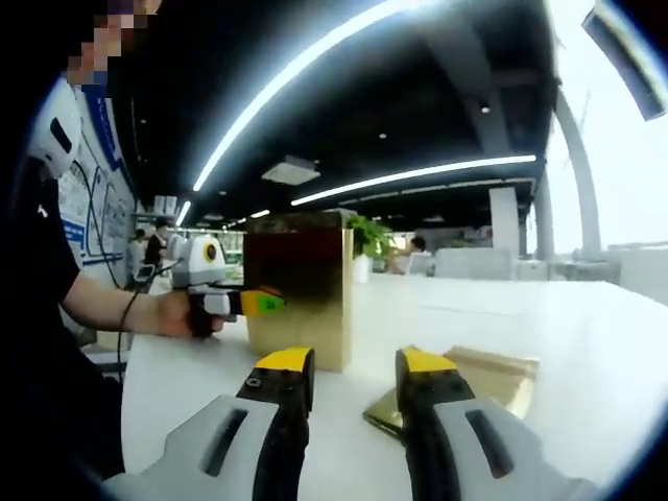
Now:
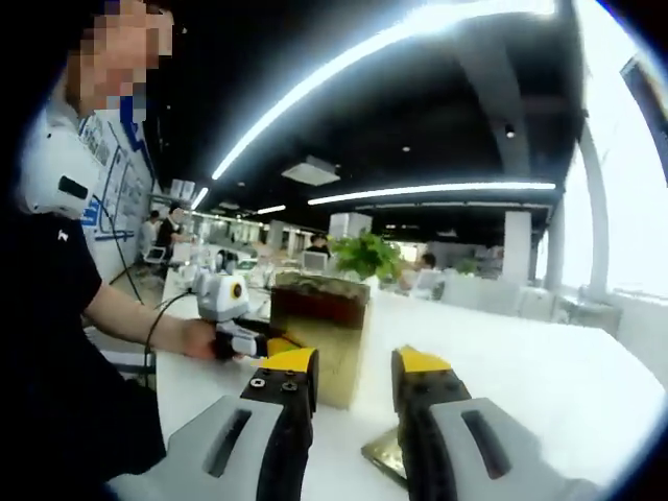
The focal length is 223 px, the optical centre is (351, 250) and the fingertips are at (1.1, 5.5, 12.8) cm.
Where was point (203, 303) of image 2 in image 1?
[175, 268]
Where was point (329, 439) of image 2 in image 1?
[323, 407]
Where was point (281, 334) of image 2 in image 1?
[257, 287]
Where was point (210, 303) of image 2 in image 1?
[182, 266]
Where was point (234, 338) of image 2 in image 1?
[205, 297]
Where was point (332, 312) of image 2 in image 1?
[314, 259]
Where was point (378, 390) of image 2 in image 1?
[374, 349]
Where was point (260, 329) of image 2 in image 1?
[234, 288]
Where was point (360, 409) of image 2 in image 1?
[356, 369]
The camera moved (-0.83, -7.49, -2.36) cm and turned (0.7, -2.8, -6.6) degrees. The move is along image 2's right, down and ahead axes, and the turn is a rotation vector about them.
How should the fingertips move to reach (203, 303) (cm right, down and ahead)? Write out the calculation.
In image 1: (175, 268)
Lens distortion: too large to triangulate
Estimated depth ≈ 26.2 cm
Right of the camera ≈ -21.6 cm
Down from the camera ≈ 7.7 cm
Offset = (right, down, depth) - fingertips = (-21.6, 7.7, 26.2) - (1.1, 5.5, 12.8) = (-22.7, 2.2, 13.4) cm
Would closing now pinch that exact spot? no
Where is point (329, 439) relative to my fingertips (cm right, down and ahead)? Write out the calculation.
In image 1: (323, 407)
Lens distortion: too large to triangulate
Estimated depth ≈ 17.8 cm
Right of the camera ≈ -2.5 cm
Down from the camera ≈ 21.1 cm
Offset = (right, down, depth) - fingertips = (-2.5, 21.1, 17.8) - (1.1, 5.5, 12.8) = (-3.6, 15.6, 5.0) cm
Would closing now pinch that exact spot? no
